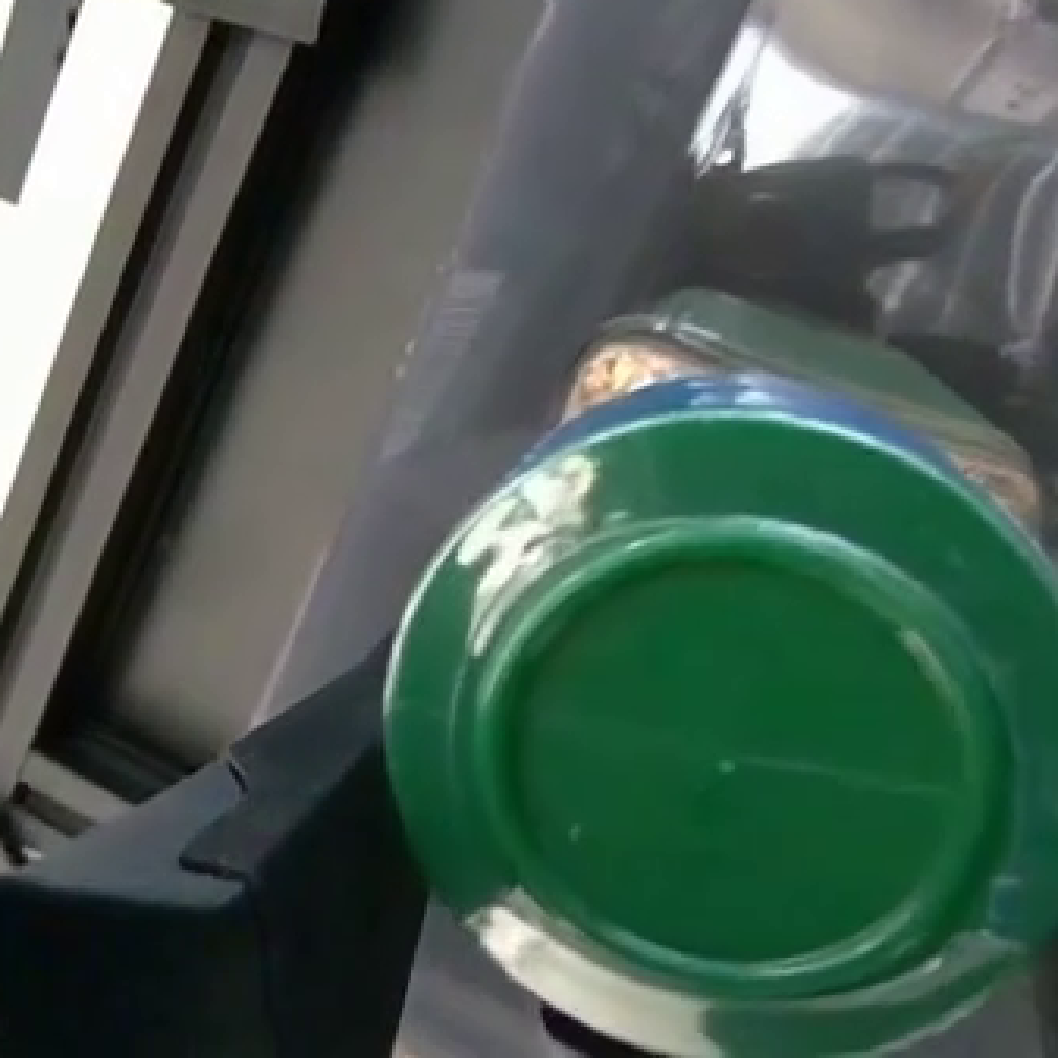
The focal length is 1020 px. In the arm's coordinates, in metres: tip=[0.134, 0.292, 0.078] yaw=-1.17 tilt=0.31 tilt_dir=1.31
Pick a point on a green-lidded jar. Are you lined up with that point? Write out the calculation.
Green-lidded jar: pixel (745, 751)
Spot straight below the gripper: (684, 680)
Offset right in the picture ≈ 0.011 m
Offset up in the picture ≈ 0.010 m (measured in the arm's xy plane; from this camera angle, the point appears below the landing spot)
Picture right, in the arm's axes = (cos(yaw), sin(yaw)) = (cos(-1.17), sin(-1.17)) = (0.390, -0.921)
Picture up, in the arm's axes = (-sin(yaw), cos(yaw)) = (0.921, 0.390)
Move = offset right * picture right + offset up * picture up = 0.011 * (0.390, -0.921) + 0.010 * (0.921, 0.390) = (0.014, -0.006) m
Target = tip + move = (0.134, 0.292) + (0.014, -0.006) = (0.148, 0.286) m
Distance to move = sqrt(0.014^2 + (-0.006)^2) = 0.015 m
Lined up (within 0.02 m)? 0.015 < 0.02, so yes
